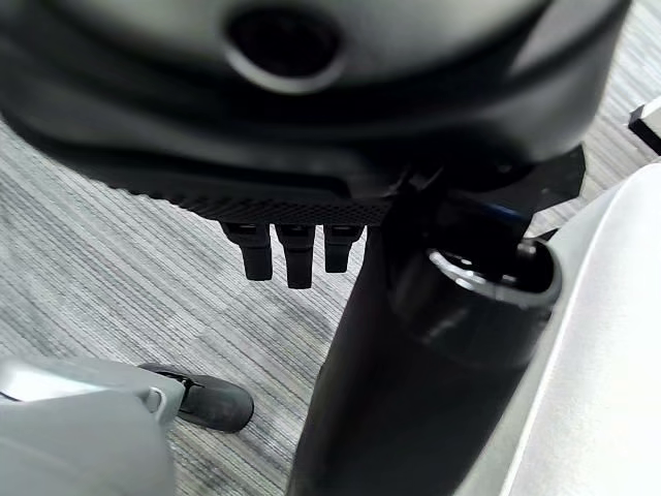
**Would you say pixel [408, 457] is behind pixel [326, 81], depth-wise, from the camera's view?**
Yes

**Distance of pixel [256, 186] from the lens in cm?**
6.6 centimeters

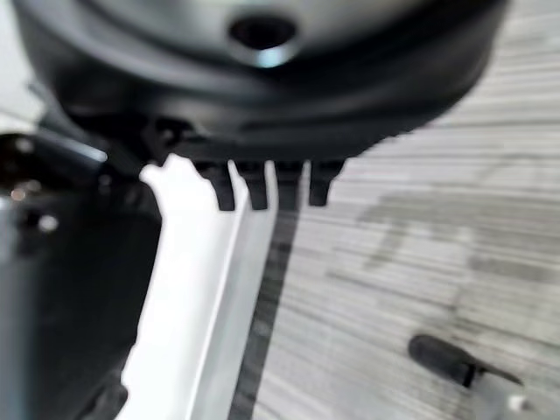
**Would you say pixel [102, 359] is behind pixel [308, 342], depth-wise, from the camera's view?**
No

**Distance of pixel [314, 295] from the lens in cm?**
71.7 centimeters

